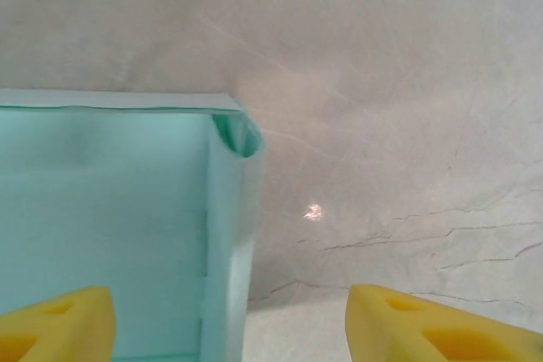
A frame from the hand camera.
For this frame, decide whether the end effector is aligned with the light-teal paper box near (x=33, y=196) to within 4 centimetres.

no

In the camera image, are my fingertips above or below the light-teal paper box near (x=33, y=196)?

below

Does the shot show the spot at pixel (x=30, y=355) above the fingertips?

no

